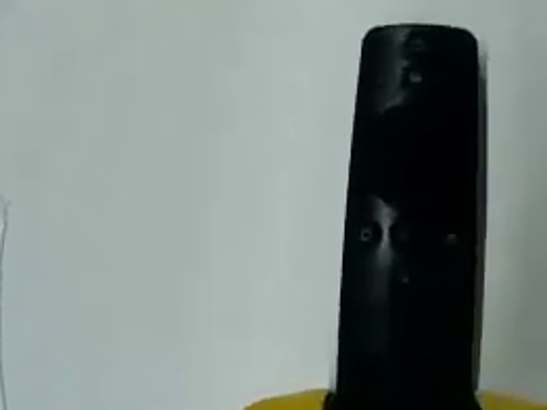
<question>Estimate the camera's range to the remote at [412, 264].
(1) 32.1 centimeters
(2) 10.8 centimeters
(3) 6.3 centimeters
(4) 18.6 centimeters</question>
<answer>2</answer>
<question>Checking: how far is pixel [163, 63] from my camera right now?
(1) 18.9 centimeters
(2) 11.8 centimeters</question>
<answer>1</answer>
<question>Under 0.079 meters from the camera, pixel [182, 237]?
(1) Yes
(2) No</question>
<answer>2</answer>
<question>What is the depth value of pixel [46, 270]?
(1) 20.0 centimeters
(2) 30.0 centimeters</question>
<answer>1</answer>
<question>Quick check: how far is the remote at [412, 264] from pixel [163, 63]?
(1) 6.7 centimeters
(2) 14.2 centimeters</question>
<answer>2</answer>
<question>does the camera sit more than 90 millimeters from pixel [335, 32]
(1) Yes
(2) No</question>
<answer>1</answer>
